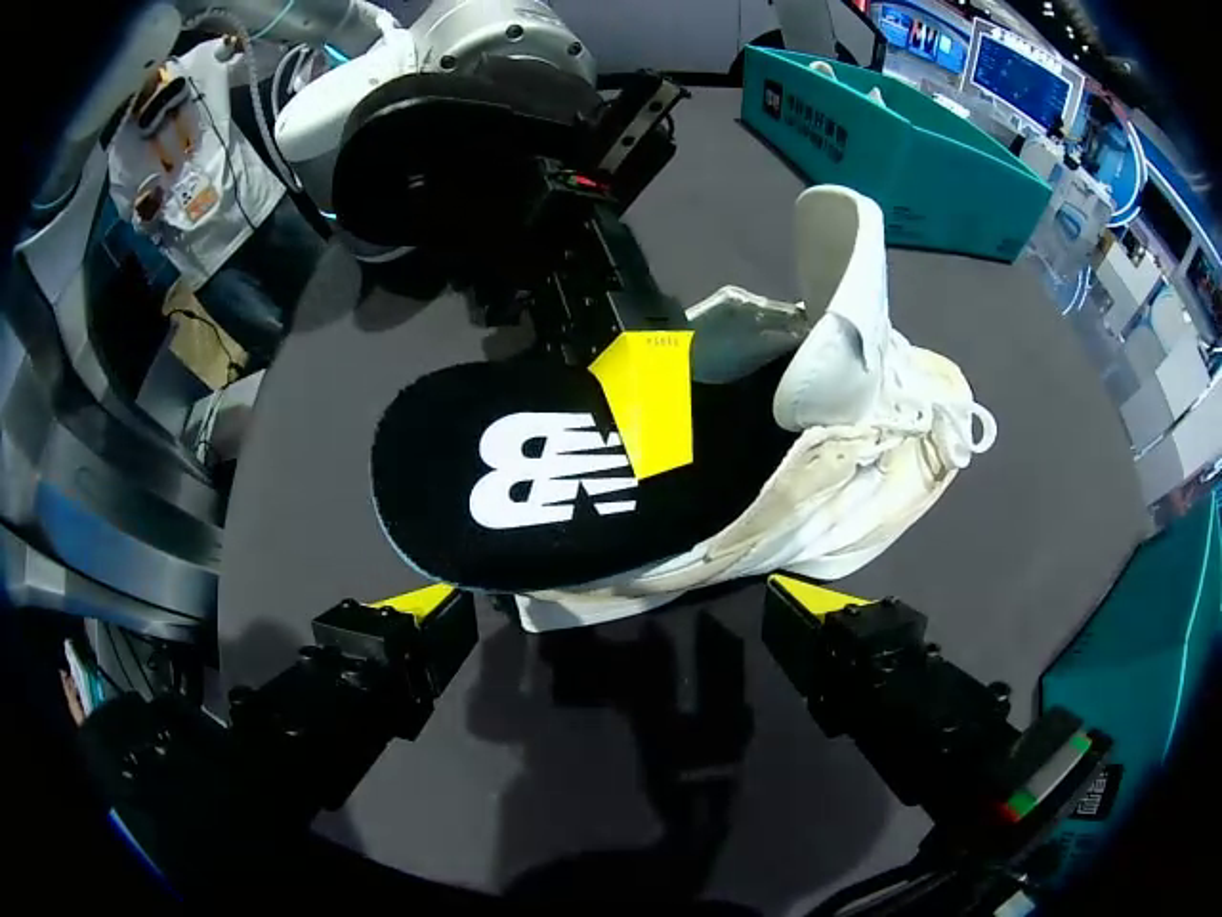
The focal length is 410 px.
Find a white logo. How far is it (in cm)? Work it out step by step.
Pixel: (569, 438)
Endpoints: (553, 413), (553, 522)
Span in the image = 522 − 413 = 109 px
Physical span ≈ 2.8 cm
Depth = focal length × physical span ÷ span in the image = 410 × 2.8 ÷ 109 = 10.5 cm
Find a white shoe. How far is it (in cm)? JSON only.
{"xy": [854, 463], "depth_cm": 10.9}
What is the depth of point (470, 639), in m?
0.10
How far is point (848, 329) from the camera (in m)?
0.08
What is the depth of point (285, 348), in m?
0.30
